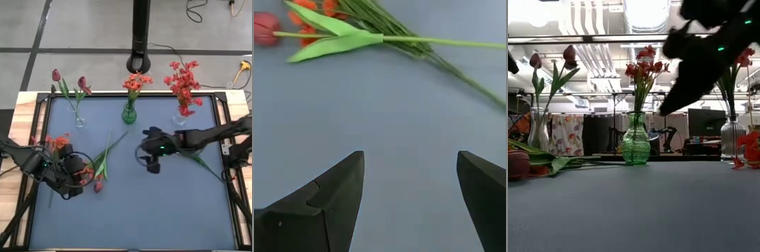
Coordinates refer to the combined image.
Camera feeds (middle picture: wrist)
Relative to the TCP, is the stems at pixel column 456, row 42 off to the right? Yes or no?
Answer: yes
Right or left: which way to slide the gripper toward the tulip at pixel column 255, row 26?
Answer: left
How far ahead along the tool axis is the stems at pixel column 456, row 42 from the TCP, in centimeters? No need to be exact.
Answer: about 18 cm
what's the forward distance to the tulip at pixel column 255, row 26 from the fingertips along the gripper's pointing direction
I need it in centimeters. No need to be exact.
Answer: about 15 cm
